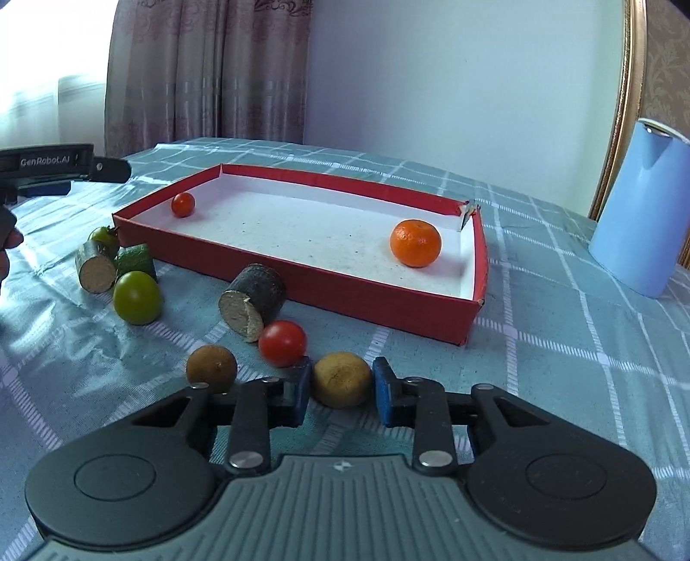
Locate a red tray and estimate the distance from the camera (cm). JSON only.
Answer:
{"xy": [327, 289], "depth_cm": 19.9}

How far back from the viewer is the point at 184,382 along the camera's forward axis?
0.494 ft

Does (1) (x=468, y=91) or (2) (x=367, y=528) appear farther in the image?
(1) (x=468, y=91)

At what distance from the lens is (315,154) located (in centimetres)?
60.0

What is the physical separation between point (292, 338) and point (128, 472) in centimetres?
11.9

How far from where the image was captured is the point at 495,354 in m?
0.19

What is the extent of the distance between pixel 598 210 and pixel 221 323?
3.274ft

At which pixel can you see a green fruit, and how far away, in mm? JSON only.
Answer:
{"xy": [136, 297], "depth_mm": 172}

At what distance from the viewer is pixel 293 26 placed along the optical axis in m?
1.04

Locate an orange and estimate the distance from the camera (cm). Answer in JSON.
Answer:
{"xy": [415, 243], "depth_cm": 25.6}

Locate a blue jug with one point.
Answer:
(638, 206)

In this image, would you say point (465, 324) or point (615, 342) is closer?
point (465, 324)

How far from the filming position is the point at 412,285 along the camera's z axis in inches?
9.74

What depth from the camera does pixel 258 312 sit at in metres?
0.17

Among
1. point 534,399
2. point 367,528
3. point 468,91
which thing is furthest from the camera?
point 468,91

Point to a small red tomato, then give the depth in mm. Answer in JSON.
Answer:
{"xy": [182, 204], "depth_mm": 305}

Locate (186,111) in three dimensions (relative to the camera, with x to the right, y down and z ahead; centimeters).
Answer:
(-49.9, -57.0, 84.9)

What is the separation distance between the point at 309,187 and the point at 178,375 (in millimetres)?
273

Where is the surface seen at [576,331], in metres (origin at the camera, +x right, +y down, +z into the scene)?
(0.198, 0.037, 0.216)

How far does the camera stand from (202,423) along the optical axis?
0.241ft

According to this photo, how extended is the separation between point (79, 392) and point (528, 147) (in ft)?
3.82

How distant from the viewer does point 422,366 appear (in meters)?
0.18
